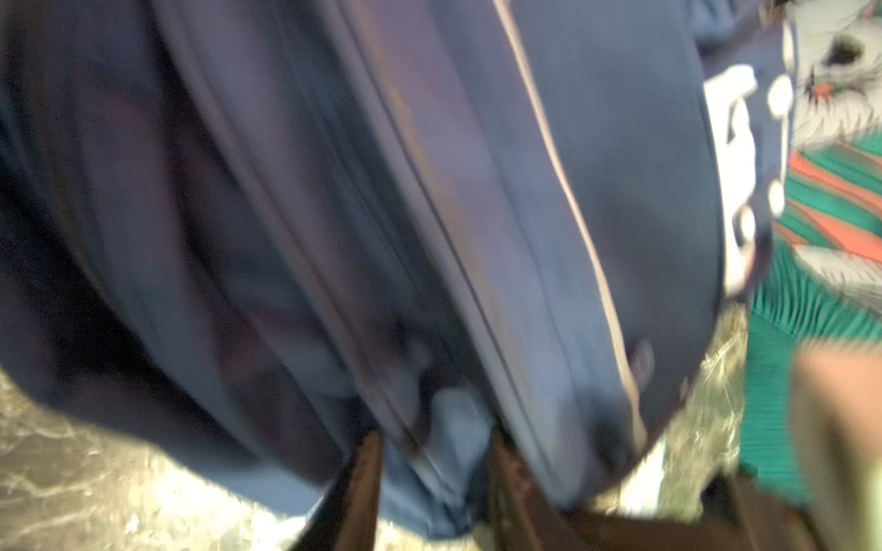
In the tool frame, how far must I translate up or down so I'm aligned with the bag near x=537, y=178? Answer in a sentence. The up/down move of the end effector in its own frame that lines it up with the bag near x=537, y=178 is 6.8 centimetres up.
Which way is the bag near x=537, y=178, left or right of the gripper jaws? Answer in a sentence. Compared with the jaws, the bag near x=537, y=178 is off to the right.
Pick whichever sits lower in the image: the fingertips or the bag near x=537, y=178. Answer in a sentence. The fingertips are lower in the image.
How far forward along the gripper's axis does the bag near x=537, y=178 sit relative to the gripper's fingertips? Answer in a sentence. The gripper's remaining advance to be level with the bag near x=537, y=178 is 3.4 centimetres.
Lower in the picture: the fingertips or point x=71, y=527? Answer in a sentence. Point x=71, y=527 is lower in the picture.
